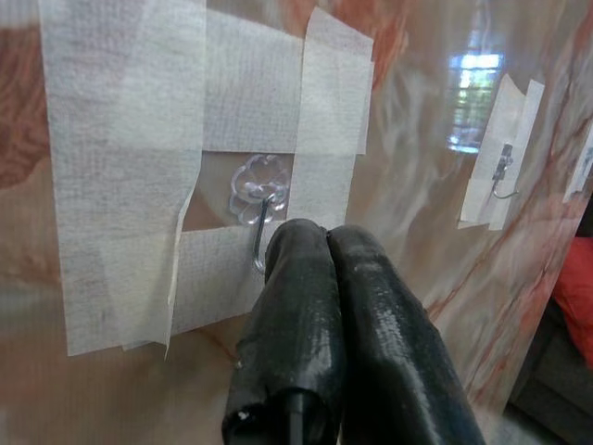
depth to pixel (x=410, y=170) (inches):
7
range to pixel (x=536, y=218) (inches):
14
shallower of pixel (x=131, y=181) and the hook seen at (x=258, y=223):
pixel (x=131, y=181)
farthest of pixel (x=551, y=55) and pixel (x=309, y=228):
pixel (x=551, y=55)
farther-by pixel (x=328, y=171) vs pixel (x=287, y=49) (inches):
1
